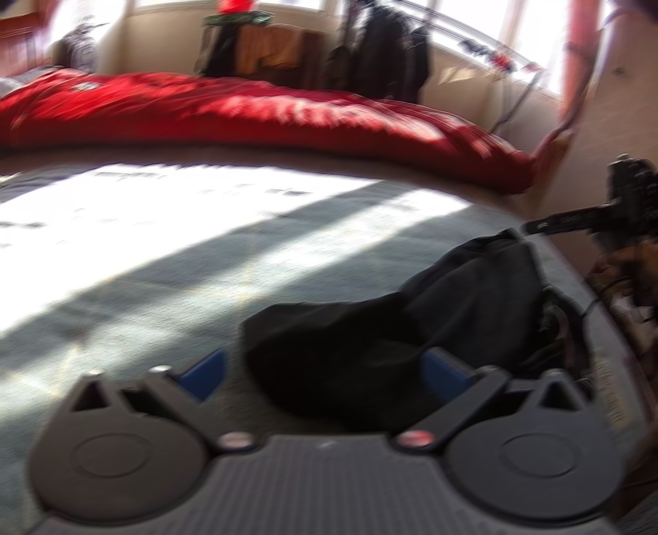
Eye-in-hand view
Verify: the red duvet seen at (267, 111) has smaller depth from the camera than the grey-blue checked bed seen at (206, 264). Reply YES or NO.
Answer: NO
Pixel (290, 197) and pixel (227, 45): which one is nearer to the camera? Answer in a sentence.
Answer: Pixel (290, 197) is closer to the camera.
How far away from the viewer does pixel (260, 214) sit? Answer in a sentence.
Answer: The depth is 0.443 metres.
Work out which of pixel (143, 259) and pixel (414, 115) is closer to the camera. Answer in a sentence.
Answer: It looks like pixel (143, 259) is nearer.
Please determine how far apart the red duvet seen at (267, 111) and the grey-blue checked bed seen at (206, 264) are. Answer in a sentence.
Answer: It's about 0.455 metres.
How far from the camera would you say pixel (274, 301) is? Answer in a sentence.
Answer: It's roughly 0.316 metres from the lens.
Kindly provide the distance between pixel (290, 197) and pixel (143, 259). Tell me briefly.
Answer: roughly 0.266 metres
